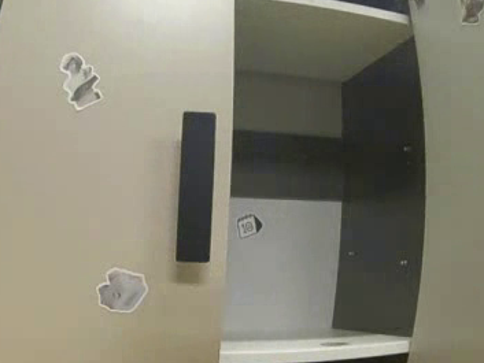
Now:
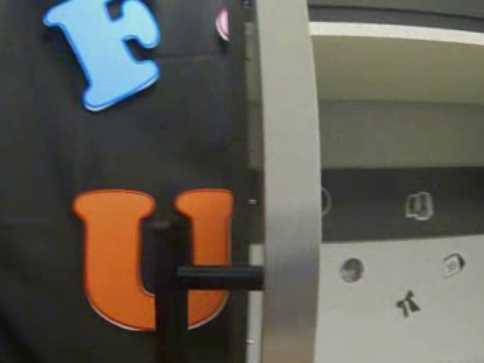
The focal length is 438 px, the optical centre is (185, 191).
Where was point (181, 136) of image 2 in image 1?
hidden
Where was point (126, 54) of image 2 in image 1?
out of view
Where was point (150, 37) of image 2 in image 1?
hidden
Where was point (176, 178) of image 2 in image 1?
hidden
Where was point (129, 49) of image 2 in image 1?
out of view
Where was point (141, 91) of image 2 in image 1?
out of view
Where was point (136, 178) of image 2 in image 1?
out of view
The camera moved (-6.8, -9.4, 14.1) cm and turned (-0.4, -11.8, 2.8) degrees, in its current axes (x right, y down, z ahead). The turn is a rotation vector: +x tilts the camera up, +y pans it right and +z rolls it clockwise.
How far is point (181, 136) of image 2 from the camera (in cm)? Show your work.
Match in image 1: hidden, so can't triangulate
Depth by eye ≈ 63.4 cm
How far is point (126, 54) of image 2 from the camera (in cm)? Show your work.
Match in image 1: out of view, so can't triangulate
Depth by eye ≈ 64.4 cm
